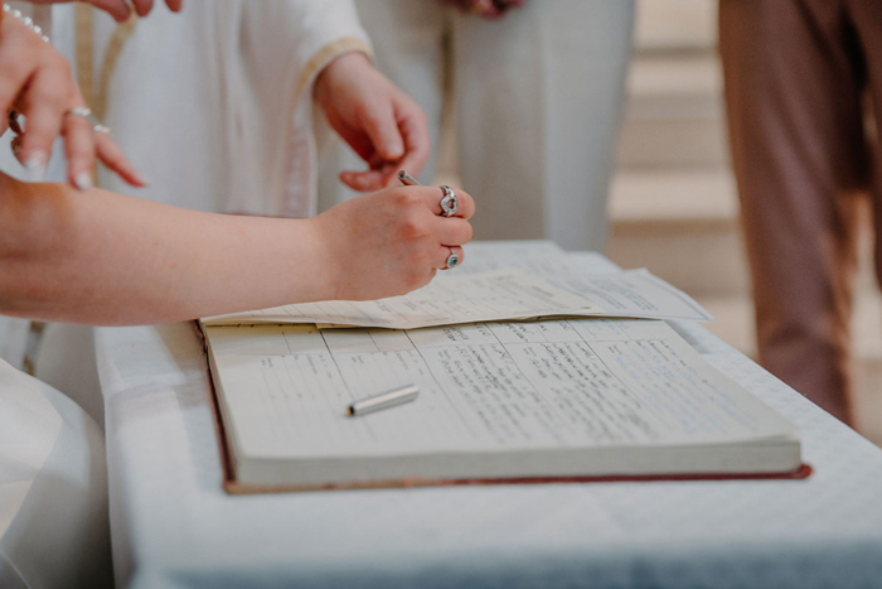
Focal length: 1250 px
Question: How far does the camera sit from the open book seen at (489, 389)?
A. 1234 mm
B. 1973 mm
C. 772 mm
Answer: C.

